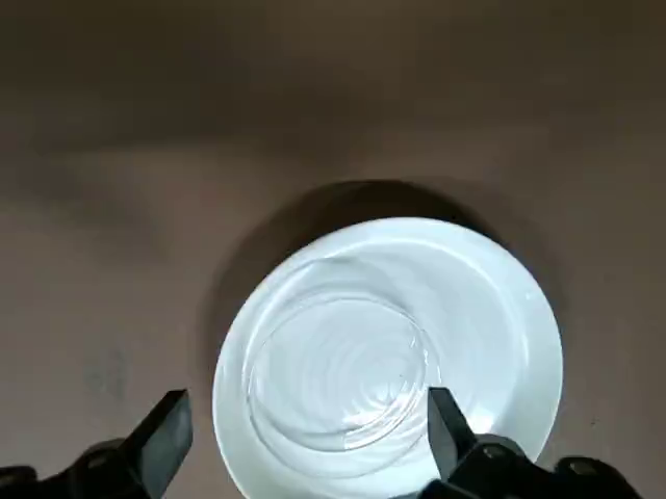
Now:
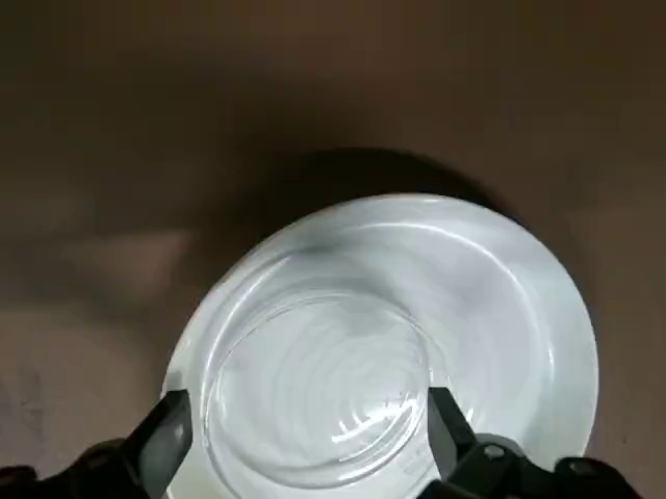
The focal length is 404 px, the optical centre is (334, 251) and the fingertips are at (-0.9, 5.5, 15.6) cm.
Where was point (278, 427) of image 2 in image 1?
[303, 401]
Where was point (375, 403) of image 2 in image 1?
[380, 385]
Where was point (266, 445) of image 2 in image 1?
[294, 415]
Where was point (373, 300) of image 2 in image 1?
[379, 301]
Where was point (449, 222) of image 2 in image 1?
[443, 241]
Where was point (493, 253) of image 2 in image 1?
[478, 265]
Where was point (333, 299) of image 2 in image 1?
[348, 299]
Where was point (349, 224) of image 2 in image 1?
[360, 239]
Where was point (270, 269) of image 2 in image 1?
[299, 275]
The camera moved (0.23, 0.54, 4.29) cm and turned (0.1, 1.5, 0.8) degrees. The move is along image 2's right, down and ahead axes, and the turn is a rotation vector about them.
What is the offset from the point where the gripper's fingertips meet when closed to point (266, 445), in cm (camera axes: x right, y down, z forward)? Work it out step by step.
Same point in image 1: (294, 415)
Lens distortion: small
With the camera's turn undone = (294, 415) rotated by (-0.1, -1.5, -0.8) degrees = (286, 417)
Parallax in y = 417 − 445 = -28 px
Pixels from centre = 417 − 251 = 166 px
Depth = (focal length × move down − pixels from centre × move ahead) ÷ parallax = (404 × 0.54 − 166 × 4.29) ÷ (-28) = (218.16 − 712.14) ÷ (-28) = -493.98 ÷ (-28) = 17.6 cm
Right of the camera = (x − centre x) × depth ÷ focal length = (266 − 334) × 17.6 ÷ 404 = -3.0 cm
Down from the camera = (y − centre y) × depth ÷ focal length = (445 − 251) × 17.6 ÷ 404 = 8.5 cm
From the fingertips = (right, down, depth) − fingertips = (-3.0, 8.5, 17.6) − (-0.9, 5.5, 15.6) = (-2.1, 3.0, 2.0) cm
Between the fingers? no
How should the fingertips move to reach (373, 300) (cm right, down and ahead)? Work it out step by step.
Same point in image 1: (379, 301)
Lens distortion: small
With the camera's turn undone = (379, 301) rotated by (-0.1, -1.5, -0.8) degrees = (369, 301)
Parallax in x = 369 − 373 = -4 px, too small to triangulate
Estimated depth ≈ 16.9 cm
Right of the camera = (x − centre x) × depth ÷ focal length = (373 − 334) × 16.9 ÷ 404 = 1.6 cm
Down from the camera = (y − centre y) × depth ÷ focal length = (300 − 251) × 16.9 ÷ 404 = 2.0 cm
From the fingertips = (right, down, depth) − fingertips = (1.6, 2.0, 16.9) − (-0.9, 5.5, 15.6) = (2.5, -3.5, 1.3) cm
Between the fingers? no
